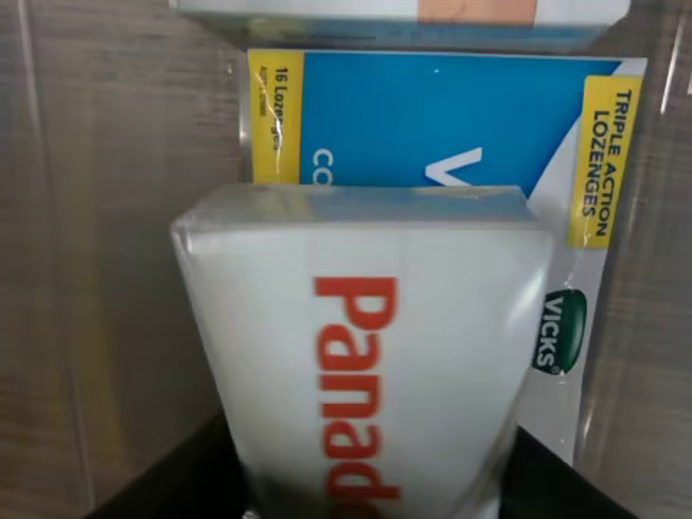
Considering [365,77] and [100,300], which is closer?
[365,77]

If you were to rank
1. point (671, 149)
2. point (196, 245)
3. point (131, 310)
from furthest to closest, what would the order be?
point (131, 310), point (671, 149), point (196, 245)

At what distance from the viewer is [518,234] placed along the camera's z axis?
62 mm

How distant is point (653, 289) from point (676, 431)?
1.90 inches

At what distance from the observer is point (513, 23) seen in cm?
7.9

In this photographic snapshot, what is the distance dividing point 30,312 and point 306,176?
0.379ft

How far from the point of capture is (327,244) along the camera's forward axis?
0.06 m

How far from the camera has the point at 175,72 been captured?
0.438ft

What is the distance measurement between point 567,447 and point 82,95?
163mm

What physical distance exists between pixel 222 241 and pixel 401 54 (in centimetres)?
5.7

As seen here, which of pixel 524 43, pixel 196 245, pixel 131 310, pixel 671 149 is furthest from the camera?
pixel 131 310

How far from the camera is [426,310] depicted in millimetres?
64

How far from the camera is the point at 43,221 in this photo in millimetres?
150

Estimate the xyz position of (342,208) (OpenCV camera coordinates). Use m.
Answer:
(0.000, -0.008, 0.071)

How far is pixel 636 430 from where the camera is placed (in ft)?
0.46

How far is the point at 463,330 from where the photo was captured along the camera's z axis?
0.212ft

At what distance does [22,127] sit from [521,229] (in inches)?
5.86

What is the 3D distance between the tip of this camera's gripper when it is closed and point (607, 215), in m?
0.07

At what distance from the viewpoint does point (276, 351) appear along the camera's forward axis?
2.66 inches

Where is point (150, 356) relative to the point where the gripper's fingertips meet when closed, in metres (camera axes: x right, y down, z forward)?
(-0.069, -0.003, 0.062)

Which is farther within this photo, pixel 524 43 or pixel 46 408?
pixel 46 408

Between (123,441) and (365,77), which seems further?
(123,441)

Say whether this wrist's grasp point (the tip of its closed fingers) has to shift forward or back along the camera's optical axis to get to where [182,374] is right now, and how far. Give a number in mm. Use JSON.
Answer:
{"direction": "forward", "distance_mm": 62}

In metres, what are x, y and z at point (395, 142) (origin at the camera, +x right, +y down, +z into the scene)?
(0.011, -0.025, 0.098)

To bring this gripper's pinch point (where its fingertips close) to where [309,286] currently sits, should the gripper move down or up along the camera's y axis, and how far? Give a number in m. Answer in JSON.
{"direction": "up", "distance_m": 0.031}

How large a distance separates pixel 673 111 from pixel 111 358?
18.4 centimetres

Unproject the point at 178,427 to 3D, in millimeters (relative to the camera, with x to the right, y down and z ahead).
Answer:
(-57, 57, 162)
